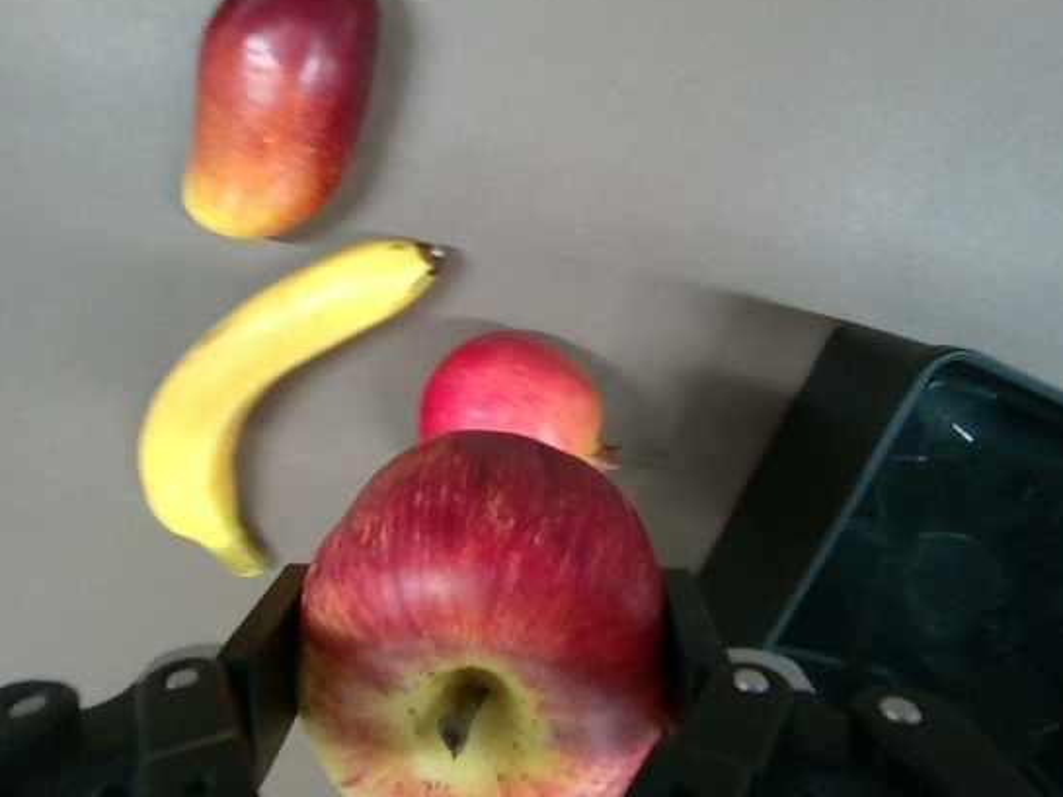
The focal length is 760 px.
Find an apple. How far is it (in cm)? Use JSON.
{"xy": [484, 610], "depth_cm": 11.8}
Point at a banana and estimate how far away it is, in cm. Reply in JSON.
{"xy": [266, 373], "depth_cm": 32.9}
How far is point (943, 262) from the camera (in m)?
0.345
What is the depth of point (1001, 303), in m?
0.348
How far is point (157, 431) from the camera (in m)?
0.339
